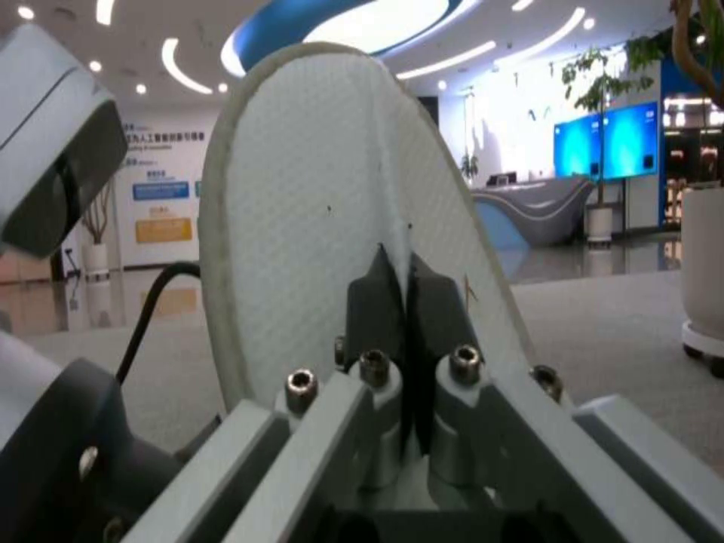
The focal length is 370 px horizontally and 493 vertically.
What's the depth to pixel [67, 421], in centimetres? about 9.1 cm
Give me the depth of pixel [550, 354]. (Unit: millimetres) about 1405 mm
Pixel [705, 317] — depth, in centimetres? about 126.5 cm
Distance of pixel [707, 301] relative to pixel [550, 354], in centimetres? about 50.8 cm
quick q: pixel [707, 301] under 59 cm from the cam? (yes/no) no
